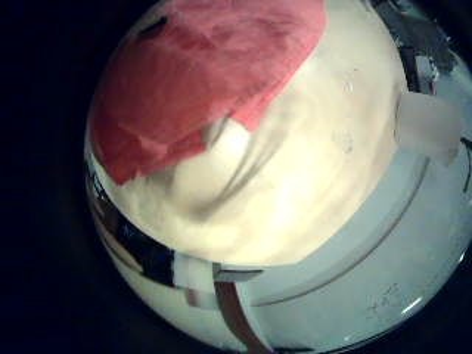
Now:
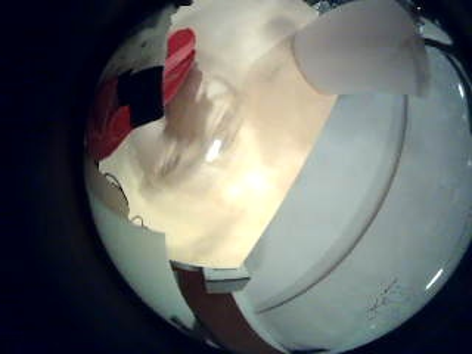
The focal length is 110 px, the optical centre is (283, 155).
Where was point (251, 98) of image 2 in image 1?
[378, 148]
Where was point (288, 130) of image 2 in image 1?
[379, 167]
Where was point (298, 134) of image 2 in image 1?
[381, 170]
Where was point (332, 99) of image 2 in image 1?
[397, 145]
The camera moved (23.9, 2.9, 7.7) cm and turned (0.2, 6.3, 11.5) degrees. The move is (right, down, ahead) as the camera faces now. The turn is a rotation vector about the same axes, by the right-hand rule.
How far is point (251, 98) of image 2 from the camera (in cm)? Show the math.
Match in image 1: (378, 148)
Lens distortion: too large to triangulate
Depth by eye ≈ 15.4 cm
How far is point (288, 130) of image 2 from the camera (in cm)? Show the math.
Match in image 1: (379, 167)
Lens distortion: too large to triangulate
Depth by eye ≈ 20.4 cm
